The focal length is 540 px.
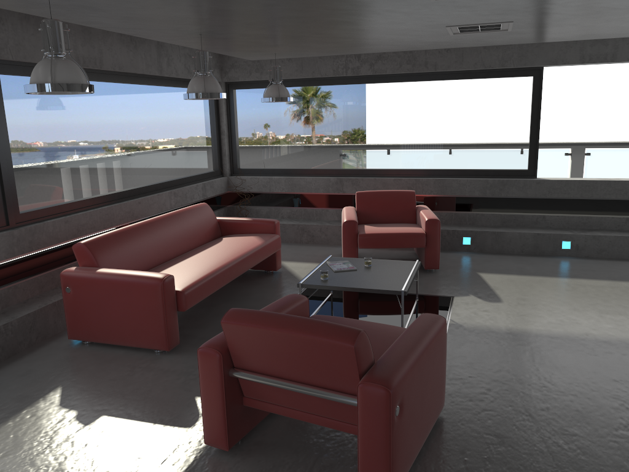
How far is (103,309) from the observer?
4579 millimetres

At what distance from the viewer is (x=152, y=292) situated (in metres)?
4.39

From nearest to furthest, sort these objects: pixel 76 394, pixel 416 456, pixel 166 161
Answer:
pixel 416 456 → pixel 76 394 → pixel 166 161

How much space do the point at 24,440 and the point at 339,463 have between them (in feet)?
6.40

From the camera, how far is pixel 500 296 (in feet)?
18.8

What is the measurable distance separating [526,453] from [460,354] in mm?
1309

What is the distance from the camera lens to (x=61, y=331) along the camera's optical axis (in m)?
5.09

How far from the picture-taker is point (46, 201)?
17.9ft

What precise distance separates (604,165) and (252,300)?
6.95 m

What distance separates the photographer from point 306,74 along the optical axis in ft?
26.7

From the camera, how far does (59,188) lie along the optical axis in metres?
5.63

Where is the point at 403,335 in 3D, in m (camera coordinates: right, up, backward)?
(0.50, -0.57, -3.09)

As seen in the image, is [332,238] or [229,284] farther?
[332,238]

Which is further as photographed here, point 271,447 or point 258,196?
point 258,196

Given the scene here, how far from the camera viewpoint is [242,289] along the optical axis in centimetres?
620

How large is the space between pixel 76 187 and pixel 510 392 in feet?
15.5

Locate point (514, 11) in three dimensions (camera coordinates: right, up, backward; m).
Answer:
(1.53, 1.72, -4.18)

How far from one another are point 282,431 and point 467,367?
62.4 inches

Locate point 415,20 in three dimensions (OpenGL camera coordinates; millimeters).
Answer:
(825, 1759, -4449)

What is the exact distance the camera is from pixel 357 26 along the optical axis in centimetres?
468

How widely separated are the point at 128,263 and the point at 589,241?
5680mm

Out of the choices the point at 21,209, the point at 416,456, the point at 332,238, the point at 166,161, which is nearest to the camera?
the point at 416,456

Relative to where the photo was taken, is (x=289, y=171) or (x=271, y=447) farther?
(x=289, y=171)
